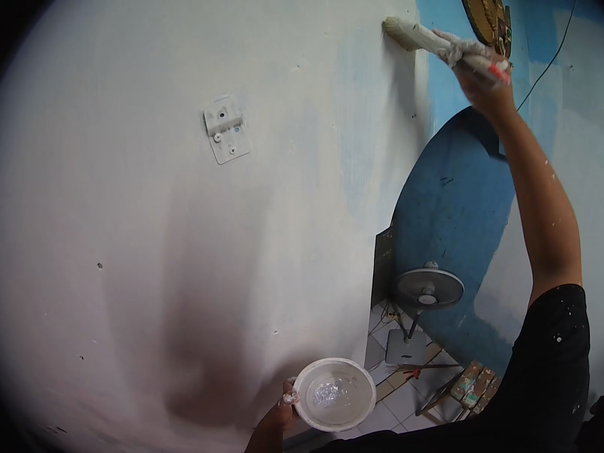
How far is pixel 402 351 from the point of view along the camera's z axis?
65.94 inches

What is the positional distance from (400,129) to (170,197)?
33.5 centimetres

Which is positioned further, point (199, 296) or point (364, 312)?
point (364, 312)

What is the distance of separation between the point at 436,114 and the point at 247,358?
0.594 metres

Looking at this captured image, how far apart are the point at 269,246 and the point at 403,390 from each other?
187.8cm

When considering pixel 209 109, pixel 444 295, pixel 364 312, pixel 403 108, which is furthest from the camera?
pixel 444 295

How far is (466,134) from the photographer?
99.0cm

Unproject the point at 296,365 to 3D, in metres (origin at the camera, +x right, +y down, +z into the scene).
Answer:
(-0.020, 0.338, 0.494)

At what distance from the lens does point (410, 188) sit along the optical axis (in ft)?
4.925

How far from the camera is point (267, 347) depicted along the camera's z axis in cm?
41.4

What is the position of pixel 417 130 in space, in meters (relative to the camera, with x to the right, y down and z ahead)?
(0.190, -0.165, 0.334)

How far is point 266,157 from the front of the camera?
0.848 feet

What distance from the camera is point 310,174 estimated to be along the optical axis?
29.4 cm

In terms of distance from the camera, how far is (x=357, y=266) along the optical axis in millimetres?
417

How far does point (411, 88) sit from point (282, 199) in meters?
0.267

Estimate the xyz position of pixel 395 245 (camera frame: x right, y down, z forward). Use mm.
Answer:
(775, 155, 1811)

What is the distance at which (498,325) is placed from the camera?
1.007 m

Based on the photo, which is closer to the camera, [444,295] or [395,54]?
[395,54]

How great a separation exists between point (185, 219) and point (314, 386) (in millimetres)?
455

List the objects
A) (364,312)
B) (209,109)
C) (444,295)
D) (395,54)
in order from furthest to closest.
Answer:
(444,295)
(364,312)
(395,54)
(209,109)

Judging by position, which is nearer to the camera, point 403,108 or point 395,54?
point 395,54

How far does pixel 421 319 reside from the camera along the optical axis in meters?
1.822

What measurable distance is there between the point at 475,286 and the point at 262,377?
147.6 centimetres
